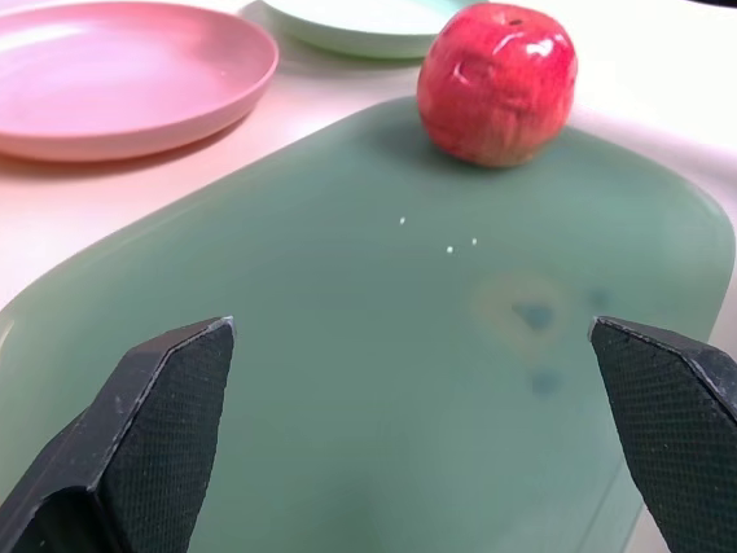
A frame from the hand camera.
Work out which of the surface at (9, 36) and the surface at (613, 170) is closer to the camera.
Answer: the surface at (613, 170)
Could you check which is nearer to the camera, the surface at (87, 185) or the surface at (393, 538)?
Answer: the surface at (393, 538)
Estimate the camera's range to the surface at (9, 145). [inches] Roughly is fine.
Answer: 9 in
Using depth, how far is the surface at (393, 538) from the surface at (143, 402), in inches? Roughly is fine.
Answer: 4 in
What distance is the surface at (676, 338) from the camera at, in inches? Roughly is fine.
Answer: 3 in
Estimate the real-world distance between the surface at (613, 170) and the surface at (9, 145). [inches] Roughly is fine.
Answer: 12 in
